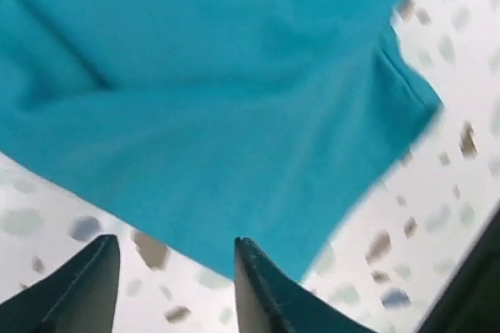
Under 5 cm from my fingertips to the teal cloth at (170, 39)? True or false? False.
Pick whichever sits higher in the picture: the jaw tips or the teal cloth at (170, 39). The teal cloth at (170, 39).
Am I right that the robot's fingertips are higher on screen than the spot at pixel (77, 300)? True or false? True.
